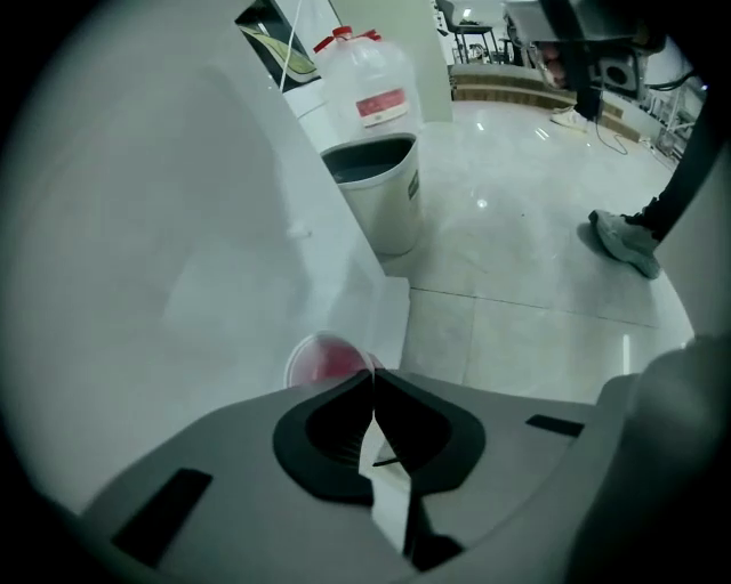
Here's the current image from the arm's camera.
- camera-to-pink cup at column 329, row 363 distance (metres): 0.123
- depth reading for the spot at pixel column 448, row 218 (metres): 0.375
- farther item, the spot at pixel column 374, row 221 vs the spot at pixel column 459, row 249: spot at pixel column 459, row 249
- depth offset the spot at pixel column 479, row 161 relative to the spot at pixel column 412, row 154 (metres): 0.209
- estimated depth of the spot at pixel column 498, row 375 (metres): 0.222
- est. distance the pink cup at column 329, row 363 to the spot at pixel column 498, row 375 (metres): 0.274
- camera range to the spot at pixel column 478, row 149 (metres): 0.457
